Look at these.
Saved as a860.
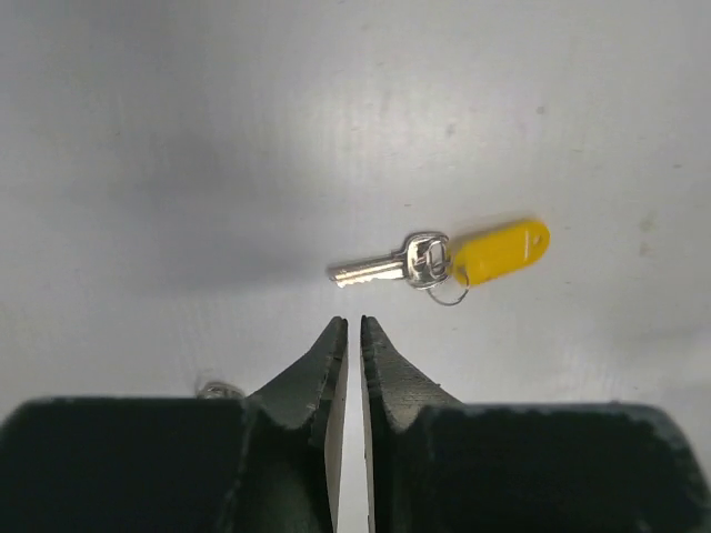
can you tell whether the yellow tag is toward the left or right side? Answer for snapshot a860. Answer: right
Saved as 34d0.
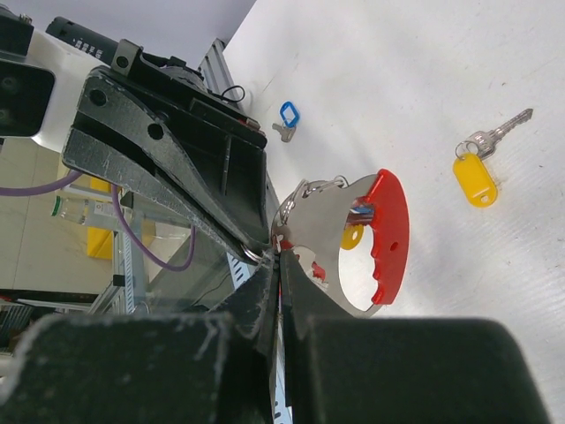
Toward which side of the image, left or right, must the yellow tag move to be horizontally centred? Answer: left
